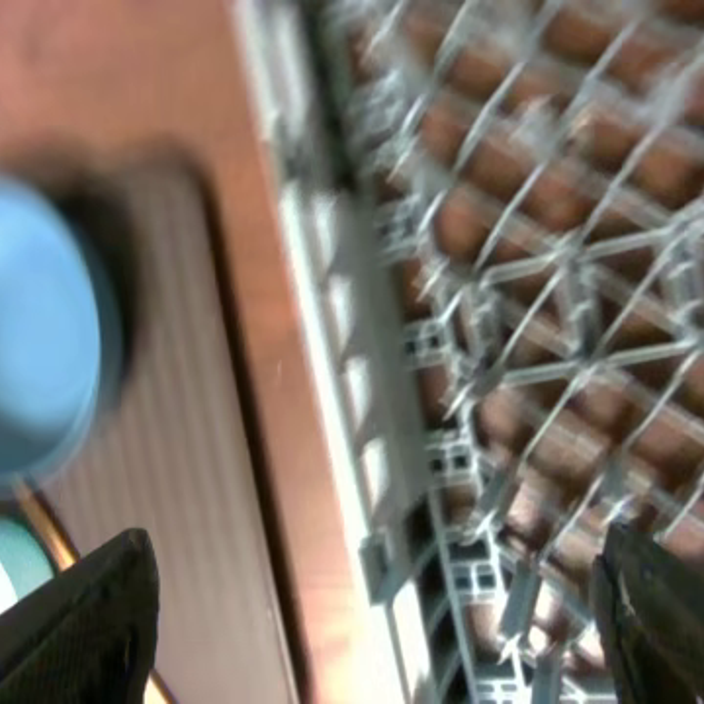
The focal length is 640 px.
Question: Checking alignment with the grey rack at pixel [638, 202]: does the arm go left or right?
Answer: Right.

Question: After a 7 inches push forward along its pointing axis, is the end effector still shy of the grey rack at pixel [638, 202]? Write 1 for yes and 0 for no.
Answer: 1

